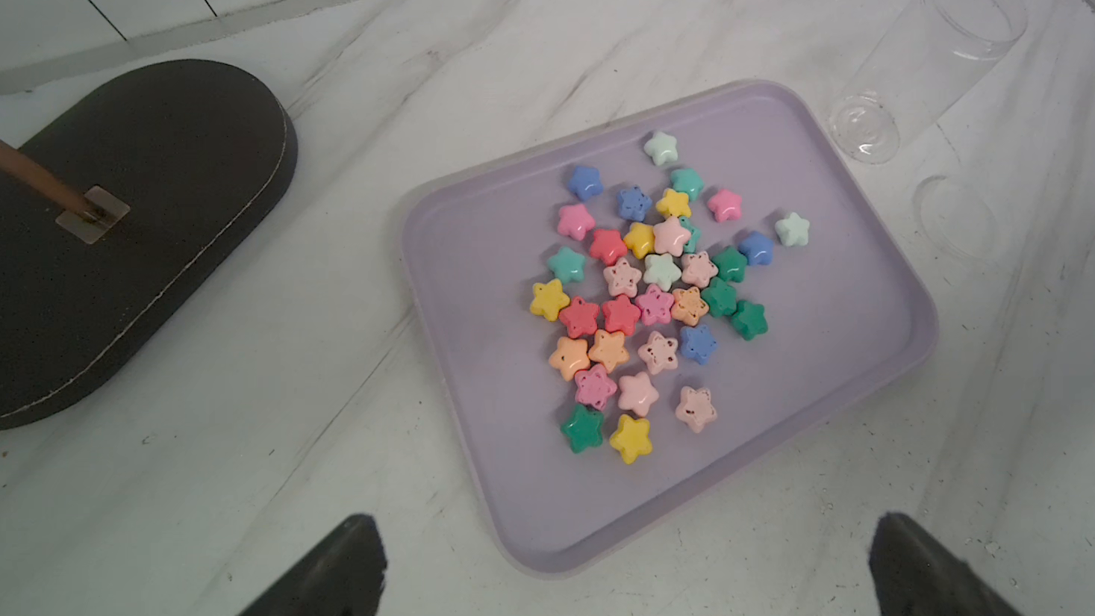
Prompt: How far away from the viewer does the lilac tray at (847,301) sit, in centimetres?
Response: That's 33.8 cm.

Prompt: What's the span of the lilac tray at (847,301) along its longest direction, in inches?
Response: It's about 12.1 in long.

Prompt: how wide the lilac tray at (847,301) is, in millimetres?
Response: Around 216 mm across.

